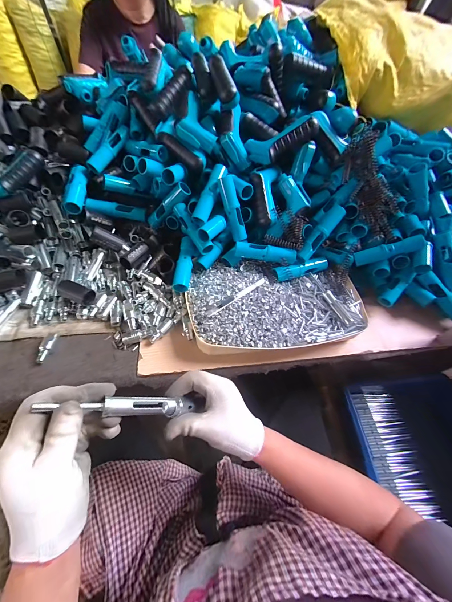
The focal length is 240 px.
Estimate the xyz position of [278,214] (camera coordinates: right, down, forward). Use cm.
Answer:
(10.5, -17.2, 47.7)

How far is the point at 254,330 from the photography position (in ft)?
1.367

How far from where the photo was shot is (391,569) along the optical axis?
20.0 centimetres

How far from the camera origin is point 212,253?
492mm

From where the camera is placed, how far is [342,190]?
19.15 inches

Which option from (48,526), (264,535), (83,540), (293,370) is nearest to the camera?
(48,526)

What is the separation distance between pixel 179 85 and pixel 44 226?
0.416 m

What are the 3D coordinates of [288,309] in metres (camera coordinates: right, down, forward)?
(0.116, 0.015, 0.445)

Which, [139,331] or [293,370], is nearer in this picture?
[139,331]

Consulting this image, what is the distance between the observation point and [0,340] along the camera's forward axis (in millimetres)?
433

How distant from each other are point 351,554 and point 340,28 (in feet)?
2.759

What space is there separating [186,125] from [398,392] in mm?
887

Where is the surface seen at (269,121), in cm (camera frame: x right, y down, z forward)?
(9.0, -37.3, 49.9)

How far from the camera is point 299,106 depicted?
1.698ft

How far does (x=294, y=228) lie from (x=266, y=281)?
11.5 cm

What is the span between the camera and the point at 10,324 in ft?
1.479

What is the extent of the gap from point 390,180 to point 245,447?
565 millimetres

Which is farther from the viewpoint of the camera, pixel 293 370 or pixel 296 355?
pixel 293 370

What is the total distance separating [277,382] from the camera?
61.5cm

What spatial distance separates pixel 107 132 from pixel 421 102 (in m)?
0.700

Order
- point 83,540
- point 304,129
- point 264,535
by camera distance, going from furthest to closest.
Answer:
point 304,129 → point 83,540 → point 264,535

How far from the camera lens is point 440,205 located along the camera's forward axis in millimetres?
510
